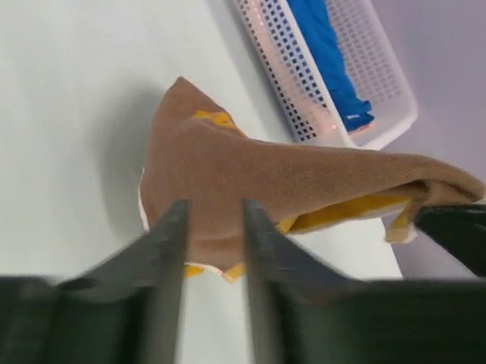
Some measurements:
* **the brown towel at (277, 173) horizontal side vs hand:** right
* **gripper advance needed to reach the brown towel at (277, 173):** 71 millimetres
